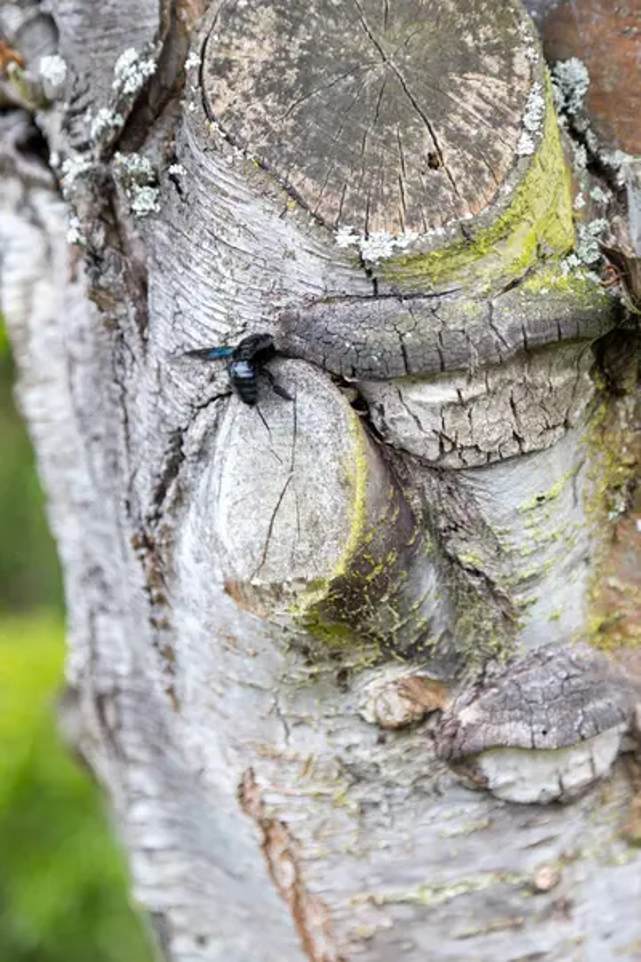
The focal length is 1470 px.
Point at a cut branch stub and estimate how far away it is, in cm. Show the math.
Location: (319, 520)
Opposite edges: (236, 401), (393, 645)
Span in pixels = sqrt((393 - 236)^2 + (645 - 401)^2) = 290 px
True span: about 7.1 cm
Distance from the camera = focal length * true span / span in pixels = 1470 * 7.1 / 290 = 36.0 cm
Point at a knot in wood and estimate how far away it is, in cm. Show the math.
Location: (539, 704)
Opposite edges: (438, 733), (625, 680)
Span in pixels = sqrt((625 - 438)^2 + (733 - 680)^2) = 194 px
True span: about 5.2 cm
Distance from the camera = focal length * true span / span in pixels = 1470 * 5.2 / 194 = 39.4 cm
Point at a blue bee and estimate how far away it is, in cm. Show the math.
Location: (247, 366)
Opposite edges: (201, 348), (292, 398)
Span in pixels = sqrt((292 - 201)^2 + (398 - 348)^2) = 104 px
True span: about 2.6 cm
Distance from the camera = focal length * true span / span in pixels = 1470 * 2.6 / 104 = 36.8 cm
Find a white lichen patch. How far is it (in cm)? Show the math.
Location: (380, 242)
Opposite edges: (337, 244), (443, 233)
Span in pixels = sqrt((443 - 337)^2 + (244 - 233)^2) = 107 px
True span: about 2.5 cm
Distance from the camera = focal length * true span / span in pixels = 1470 * 2.5 / 107 = 34.3 cm
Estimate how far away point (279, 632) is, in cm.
37.7
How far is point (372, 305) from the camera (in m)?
0.355
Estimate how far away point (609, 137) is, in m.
0.381
